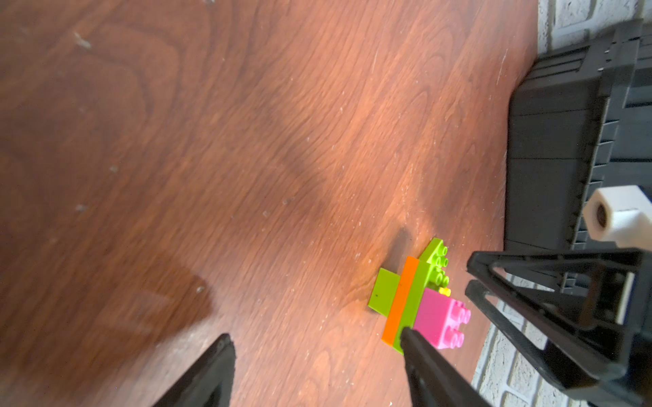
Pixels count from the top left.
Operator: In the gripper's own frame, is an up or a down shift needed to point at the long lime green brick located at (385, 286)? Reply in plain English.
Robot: For pointing at the long lime green brick located at (385, 286), the required vertical shift in the end effector's frame is down.
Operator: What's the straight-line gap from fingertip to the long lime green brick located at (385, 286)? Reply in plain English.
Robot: Measured at the fingertips, my distance to the long lime green brick located at (385, 286) is 4 in.
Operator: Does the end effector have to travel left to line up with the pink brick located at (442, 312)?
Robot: No
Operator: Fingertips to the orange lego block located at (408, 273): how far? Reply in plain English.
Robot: The gap between the jaw tips and the orange lego block is about 4 in.
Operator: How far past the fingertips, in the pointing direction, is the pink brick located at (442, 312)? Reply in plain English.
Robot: Projected onto the approach axis, the distance from the fingertips to the pink brick located at (442, 312) comes to 2 in.
